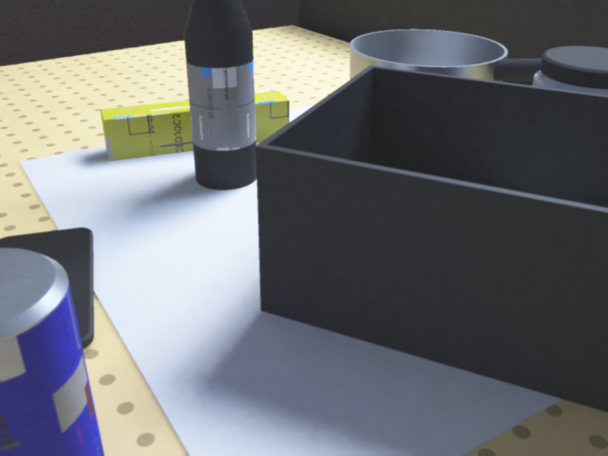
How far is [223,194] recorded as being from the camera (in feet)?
1.941

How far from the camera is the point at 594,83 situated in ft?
1.616

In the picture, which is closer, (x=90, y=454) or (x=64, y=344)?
(x=64, y=344)

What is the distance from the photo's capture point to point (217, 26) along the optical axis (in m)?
0.529

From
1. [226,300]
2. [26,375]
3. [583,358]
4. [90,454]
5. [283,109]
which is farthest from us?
[283,109]

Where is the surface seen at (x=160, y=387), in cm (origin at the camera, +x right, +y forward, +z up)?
(-8.3, 37.1, -9.2)

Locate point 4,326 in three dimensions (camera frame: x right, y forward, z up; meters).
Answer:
(-0.107, 0.228, -0.035)

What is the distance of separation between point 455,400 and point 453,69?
1.222 feet

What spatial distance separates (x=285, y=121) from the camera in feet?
2.306

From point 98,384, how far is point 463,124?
0.338m

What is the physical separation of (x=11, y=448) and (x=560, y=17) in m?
0.795

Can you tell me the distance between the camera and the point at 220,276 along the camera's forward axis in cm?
47.2

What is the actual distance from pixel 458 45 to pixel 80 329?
0.562 m

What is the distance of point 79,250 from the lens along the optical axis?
0.487 m

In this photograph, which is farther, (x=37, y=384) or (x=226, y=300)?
(x=226, y=300)

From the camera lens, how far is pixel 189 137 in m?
0.673

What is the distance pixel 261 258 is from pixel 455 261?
12.7 cm

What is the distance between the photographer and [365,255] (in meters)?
0.378

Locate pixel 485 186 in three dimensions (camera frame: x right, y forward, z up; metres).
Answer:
(0.094, 0.331, 0.021)

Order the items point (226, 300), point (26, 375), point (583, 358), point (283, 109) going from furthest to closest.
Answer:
point (283, 109) > point (226, 300) > point (583, 358) > point (26, 375)

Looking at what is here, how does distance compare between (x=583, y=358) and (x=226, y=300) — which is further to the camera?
(x=226, y=300)

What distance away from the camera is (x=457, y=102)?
1.685ft

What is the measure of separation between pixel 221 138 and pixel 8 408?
367 mm
